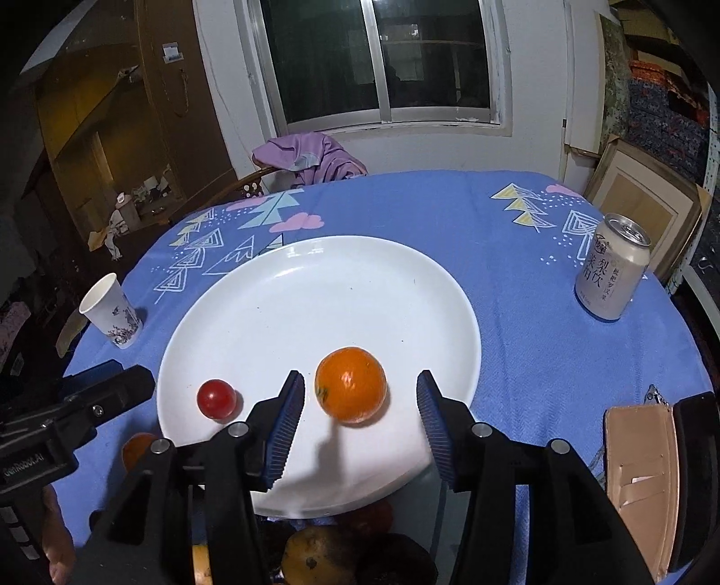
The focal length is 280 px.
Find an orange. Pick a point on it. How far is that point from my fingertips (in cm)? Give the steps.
Where the fingertips would meet: at (364, 383), depth ~ 12.9 cm
Orange: at (351, 385), depth ~ 14.8 cm
Ahead = object depth - fingertip depth = 14.8 - 12.9 = 1.9 cm
Right of the fingertips ~ -0.7 cm
Down from the fingertips ~ 0.6 cm
Distance = sqrt(ahead**2 + right**2 + down**2) = sqrt(1.9**2 + (-0.7)**2 + 0.6**2) = 2.1 cm
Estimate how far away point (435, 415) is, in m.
0.090
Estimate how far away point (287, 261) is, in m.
0.285
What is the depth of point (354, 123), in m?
1.153
